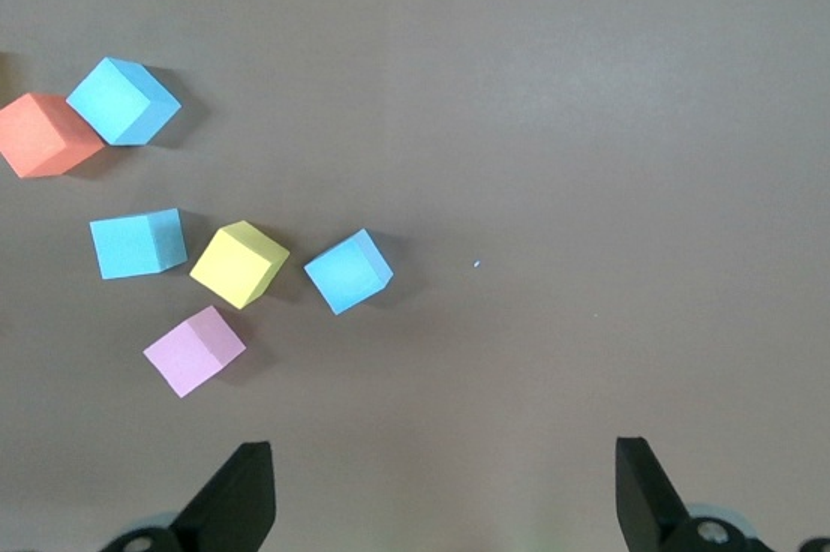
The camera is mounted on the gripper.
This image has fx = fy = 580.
How far are you from the blue cube at <351, 272>? Measure from the fingertips. [millimetres]
Answer: 440 mm
